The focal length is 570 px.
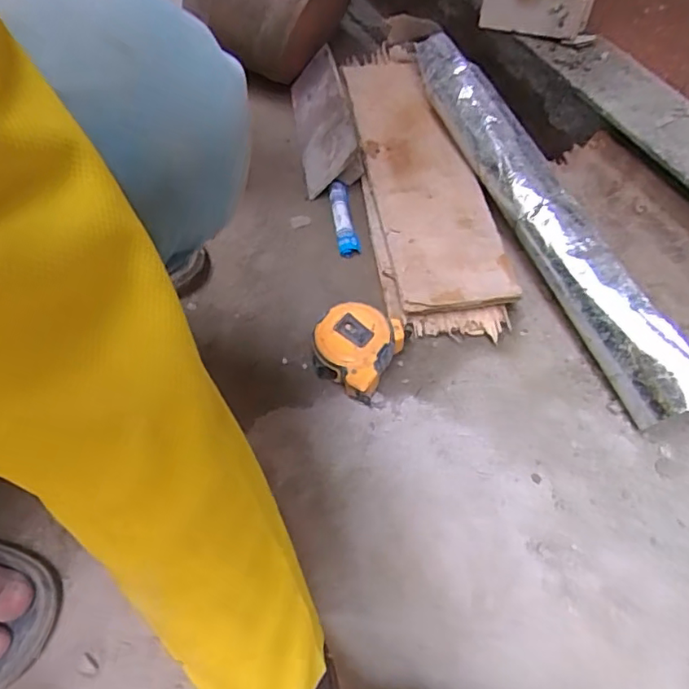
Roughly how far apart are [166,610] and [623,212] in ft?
1.814

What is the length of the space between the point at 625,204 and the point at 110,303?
1.806 feet

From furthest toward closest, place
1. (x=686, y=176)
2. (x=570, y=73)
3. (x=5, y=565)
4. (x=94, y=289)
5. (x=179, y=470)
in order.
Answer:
(x=570, y=73)
(x=686, y=176)
(x=5, y=565)
(x=179, y=470)
(x=94, y=289)

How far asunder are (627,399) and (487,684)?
27.4 cm

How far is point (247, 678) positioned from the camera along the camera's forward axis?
221 millimetres

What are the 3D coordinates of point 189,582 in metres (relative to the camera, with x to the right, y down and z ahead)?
(-0.054, 0.083, 0.198)

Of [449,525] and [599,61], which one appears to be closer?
[449,525]

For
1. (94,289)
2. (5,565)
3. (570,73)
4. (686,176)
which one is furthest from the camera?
(570,73)

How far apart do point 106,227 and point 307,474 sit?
0.363 metres

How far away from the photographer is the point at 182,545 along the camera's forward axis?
0.190 meters

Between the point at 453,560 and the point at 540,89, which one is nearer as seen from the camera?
the point at 453,560

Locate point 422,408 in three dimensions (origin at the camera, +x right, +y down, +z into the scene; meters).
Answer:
(0.072, 0.059, 0.526)

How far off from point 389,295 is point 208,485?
1.343 feet

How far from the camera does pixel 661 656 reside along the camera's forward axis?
437 mm

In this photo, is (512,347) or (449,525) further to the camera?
(512,347)

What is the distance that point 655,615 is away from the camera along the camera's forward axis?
0.451 meters

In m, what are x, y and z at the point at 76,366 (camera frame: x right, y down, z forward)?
(-0.075, 0.006, 0.159)

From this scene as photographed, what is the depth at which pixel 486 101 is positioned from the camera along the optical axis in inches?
24.35

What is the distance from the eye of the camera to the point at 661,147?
0.509 meters

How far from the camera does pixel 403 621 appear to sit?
438mm

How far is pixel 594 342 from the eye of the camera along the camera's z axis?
0.534 m

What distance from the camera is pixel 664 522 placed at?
19.31 inches

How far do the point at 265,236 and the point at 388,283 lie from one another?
0.469 ft
